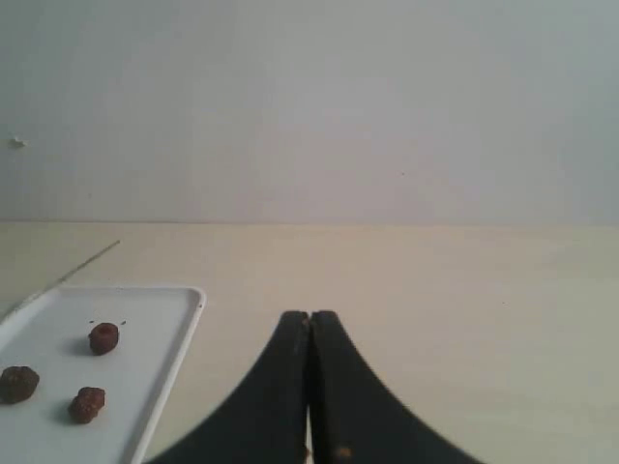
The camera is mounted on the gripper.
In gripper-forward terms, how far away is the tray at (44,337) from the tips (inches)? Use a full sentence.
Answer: Along the tool axis, the tray sits beyond the tool tip by 11.4 in.
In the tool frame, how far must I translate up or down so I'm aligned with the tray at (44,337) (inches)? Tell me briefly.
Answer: It's 7.9 in down.
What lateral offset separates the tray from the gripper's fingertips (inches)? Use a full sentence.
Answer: Compared with the fingertips, the tray sits off to the side by 9.8 in to the left.
